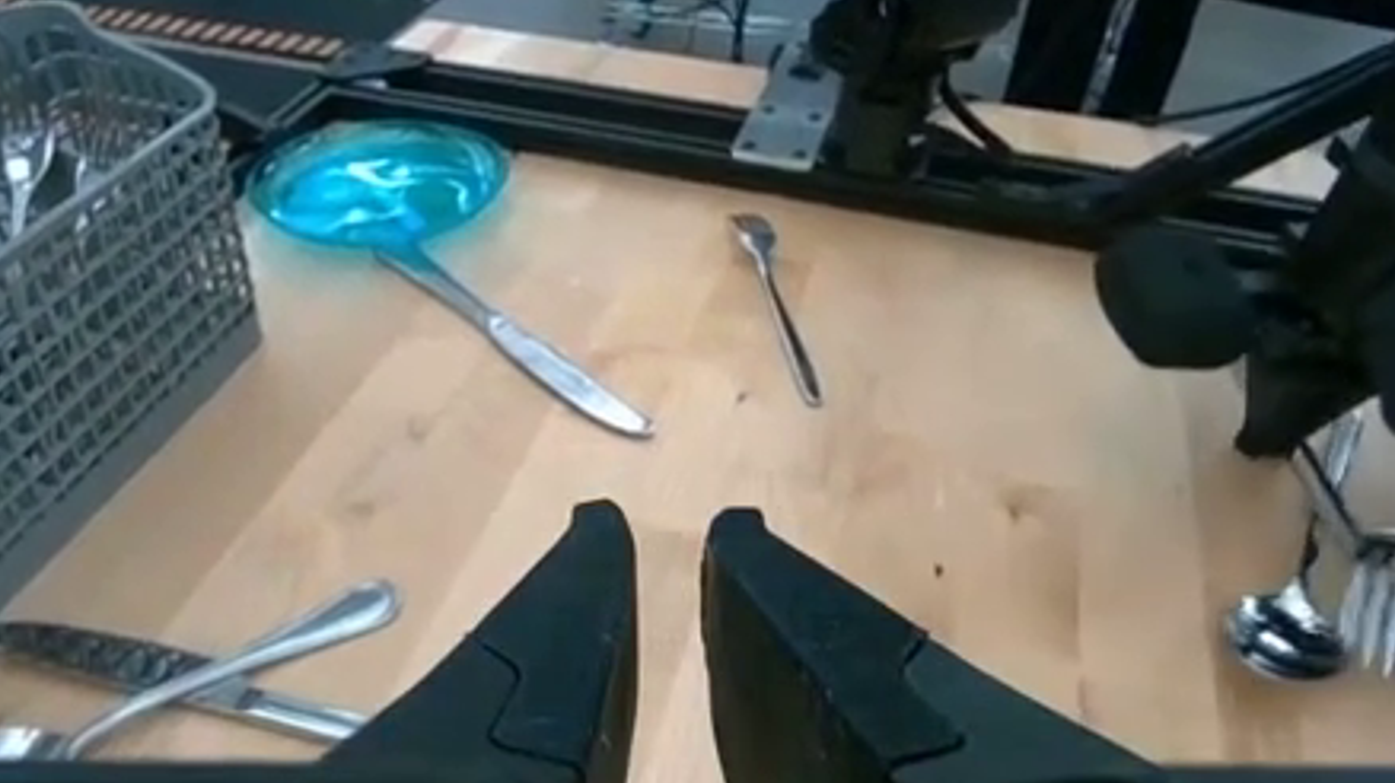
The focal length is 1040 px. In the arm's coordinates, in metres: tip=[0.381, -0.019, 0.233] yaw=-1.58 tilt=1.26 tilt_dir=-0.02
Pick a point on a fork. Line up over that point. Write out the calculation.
Fork: pixel (1390, 599)
Where the gripper would land: below the picture
Gap right in the picture ≈ 0.294 m
Gap up in the picture ≈ 0.178 m
Picture right, in the arm's axes = (cos(yaw), sin(yaw)) = (cos(-1.58), sin(-1.58)) = (-0.009, -1.000)
Picture up, in the arm's axes = (-sin(yaw), cos(yaw)) = (1.000, -0.009)
Move = gap right · picture right + gap up · picture up = 0.294 · (-0.009, -1.000) + 0.178 · (1.000, -0.009) = (0.175, -0.296) m
Goal = tip + move = (0.381, -0.019) + (0.175, -0.296) = (0.556, -0.315) m
Length of the move = √(0.175² + (-0.296)²) = 0.344 m
Lined up to begin with (within 0.02 m)? 0.344 ≥ 0.02, so no
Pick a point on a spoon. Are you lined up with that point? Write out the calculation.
Spoon: pixel (1288, 628)
Where the gripper would land: below the picture
Gap right in the picture ≈ 0.249 m
Gap up in the picture ≈ 0.166 m
Picture right, in the arm's axes = (cos(yaw), sin(yaw)) = (cos(-1.58), sin(-1.58)) = (-0.009, -1.000)
Picture up, in the arm's axes = (-sin(yaw), cos(yaw)) = (1.000, -0.009)
Move = gap right · picture right + gap up · picture up = 0.249 · (-0.009, -1.000) + 0.166 · (1.000, -0.009) = (0.164, -0.250) m
Goal = tip + move = (0.381, -0.019) + (0.164, -0.250) = (0.545, -0.269) m
Length of the move = √(0.164² + (-0.250)²) = 0.299 m
Lined up (within 0.02 m)? 0.299 ≥ 0.02, so no
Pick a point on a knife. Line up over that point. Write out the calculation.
Knife: pixel (511, 342)
Where the gripper would land: below the picture
Gap right in the picture ≈ -0.048 m
Gap up in the picture ≈ 0.349 m
Picture right, in the arm's axes = (cos(yaw), sin(yaw)) = (cos(-1.58), sin(-1.58)) = (-0.009, -1.000)
Picture up, in the arm's axes = (-sin(yaw), cos(yaw)) = (1.000, -0.009)
Move = gap right · picture right + gap up · picture up = -0.048 · (-0.009, -1.000) + 0.349 · (1.000, -0.009) = (0.349, 0.045) m
Goal = tip + move = (0.381, -0.019) + (0.349, 0.045) = (0.730, 0.026) m
Length of the move = √(0.349² + 0.045²) = 0.352 m
Lined up to begin with (within 0.02 m)? 0.352 ≥ 0.02, so no
